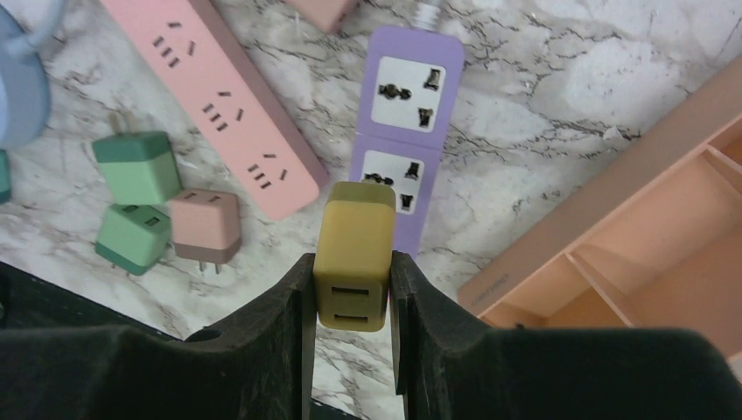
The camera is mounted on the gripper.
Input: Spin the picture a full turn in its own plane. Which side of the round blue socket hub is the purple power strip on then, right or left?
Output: Right.
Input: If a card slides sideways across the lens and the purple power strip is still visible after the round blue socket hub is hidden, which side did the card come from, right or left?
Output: Left.
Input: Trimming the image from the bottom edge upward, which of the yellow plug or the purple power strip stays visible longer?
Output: The purple power strip.
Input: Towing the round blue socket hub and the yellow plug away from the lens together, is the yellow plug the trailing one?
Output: Yes.
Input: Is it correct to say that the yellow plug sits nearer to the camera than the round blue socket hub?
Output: Yes.
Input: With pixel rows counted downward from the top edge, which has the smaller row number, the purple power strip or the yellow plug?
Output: The purple power strip.
